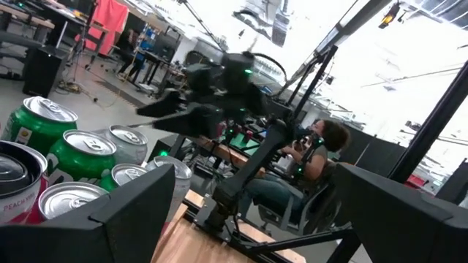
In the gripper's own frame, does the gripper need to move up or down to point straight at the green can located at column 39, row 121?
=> down
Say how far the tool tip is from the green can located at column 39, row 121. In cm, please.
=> 27.3
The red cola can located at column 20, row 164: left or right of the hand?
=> left
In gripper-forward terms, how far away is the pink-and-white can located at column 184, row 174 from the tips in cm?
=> 17.7
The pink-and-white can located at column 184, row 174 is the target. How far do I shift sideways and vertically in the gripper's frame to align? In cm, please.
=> 7.8 left, 10.2 down
